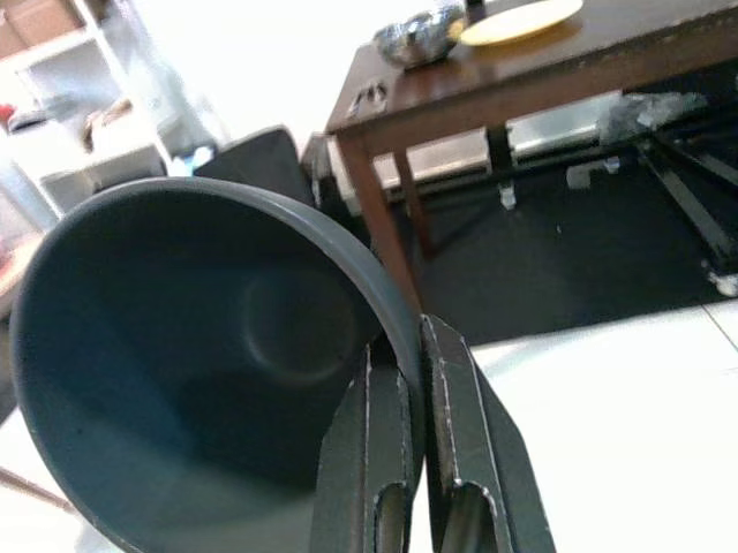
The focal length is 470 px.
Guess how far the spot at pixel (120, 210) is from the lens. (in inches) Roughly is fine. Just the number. 4
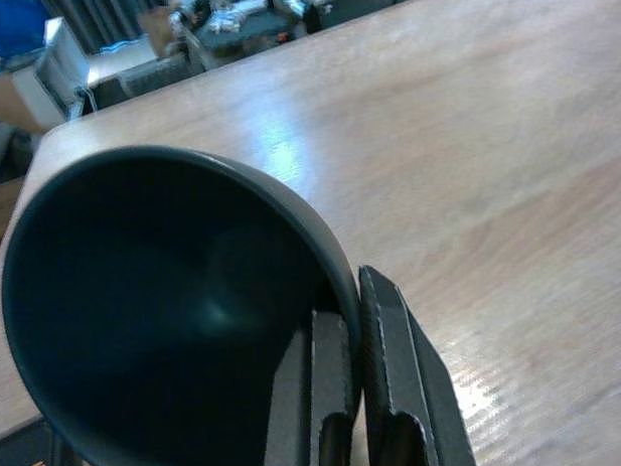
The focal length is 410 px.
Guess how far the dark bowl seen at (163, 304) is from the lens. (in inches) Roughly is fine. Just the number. 5
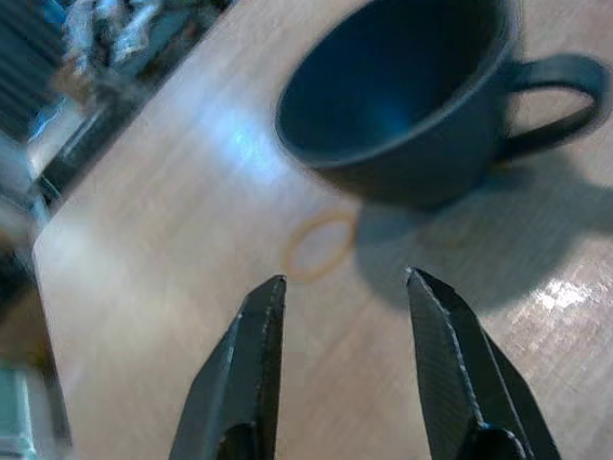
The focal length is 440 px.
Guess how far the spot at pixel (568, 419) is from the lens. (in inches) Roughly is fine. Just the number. 5
